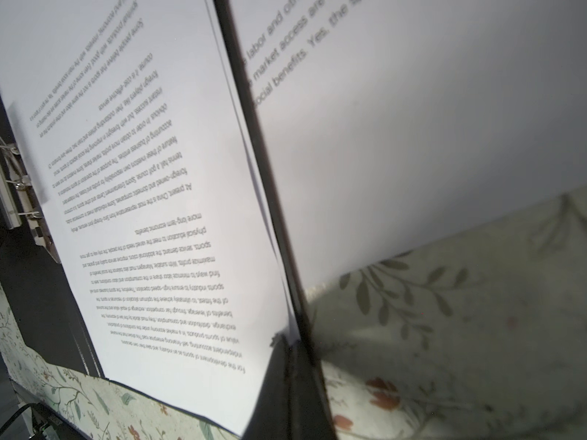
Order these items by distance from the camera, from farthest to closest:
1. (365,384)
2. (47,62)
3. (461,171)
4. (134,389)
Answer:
(134,389) > (47,62) > (365,384) > (461,171)

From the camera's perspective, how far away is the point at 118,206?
14.0 centimetres

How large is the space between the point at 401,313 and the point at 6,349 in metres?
0.71

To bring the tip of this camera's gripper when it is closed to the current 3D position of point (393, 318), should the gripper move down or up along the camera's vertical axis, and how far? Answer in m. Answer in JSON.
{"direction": "up", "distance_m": 0.019}

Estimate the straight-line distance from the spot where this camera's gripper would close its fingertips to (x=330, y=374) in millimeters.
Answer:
18

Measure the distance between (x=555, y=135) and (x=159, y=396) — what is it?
232 mm

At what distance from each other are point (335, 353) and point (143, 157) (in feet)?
0.39

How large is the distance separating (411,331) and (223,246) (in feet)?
0.25

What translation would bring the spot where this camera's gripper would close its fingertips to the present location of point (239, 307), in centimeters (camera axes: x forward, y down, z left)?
(1.6, -1.2, 2.2)

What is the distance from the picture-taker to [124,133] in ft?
0.40

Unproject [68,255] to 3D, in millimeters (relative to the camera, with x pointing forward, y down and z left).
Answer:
(191, 25, 176)

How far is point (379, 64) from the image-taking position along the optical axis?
6.4 centimetres

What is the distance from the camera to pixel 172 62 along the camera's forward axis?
9.5 cm

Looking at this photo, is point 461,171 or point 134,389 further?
point 134,389

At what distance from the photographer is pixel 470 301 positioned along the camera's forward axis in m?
0.07

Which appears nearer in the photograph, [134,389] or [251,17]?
[251,17]

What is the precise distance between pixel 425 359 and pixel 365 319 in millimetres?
20

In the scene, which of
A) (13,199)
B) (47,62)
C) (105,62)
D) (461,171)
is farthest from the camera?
(13,199)

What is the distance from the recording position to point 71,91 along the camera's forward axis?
0.445 ft

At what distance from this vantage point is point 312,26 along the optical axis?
7.0cm

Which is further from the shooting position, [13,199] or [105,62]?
[13,199]

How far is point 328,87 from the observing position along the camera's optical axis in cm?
7.1

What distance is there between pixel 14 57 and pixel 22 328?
350 millimetres

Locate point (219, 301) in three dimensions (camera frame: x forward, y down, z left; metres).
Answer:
(0.116, 0.036, 0.035)

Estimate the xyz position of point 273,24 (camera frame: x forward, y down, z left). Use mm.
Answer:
(75, -56, 6)

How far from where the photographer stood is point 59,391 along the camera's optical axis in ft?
1.06

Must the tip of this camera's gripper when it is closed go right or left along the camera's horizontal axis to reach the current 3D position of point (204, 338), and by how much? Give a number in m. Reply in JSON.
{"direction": "left", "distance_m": 0.044}
